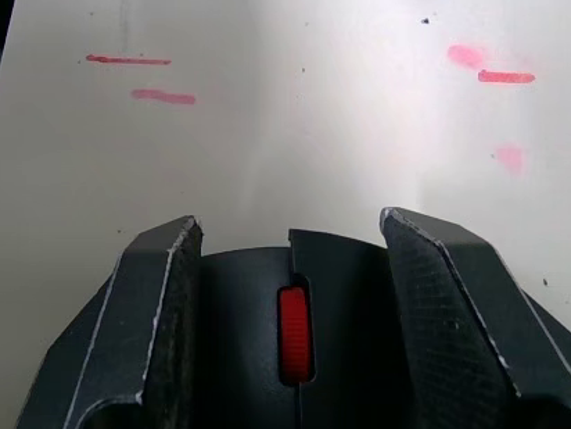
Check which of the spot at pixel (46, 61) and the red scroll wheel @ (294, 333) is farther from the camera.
That would be the spot at pixel (46, 61).
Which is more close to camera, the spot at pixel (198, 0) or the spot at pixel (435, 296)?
I'd say the spot at pixel (435, 296).
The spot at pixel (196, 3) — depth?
Looks like 13.6 cm.
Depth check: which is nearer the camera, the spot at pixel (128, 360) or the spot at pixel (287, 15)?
The spot at pixel (128, 360), it seems.
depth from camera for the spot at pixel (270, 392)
It's 8.3 cm away.
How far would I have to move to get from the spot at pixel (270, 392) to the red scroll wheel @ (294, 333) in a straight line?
Around 1.0 cm.
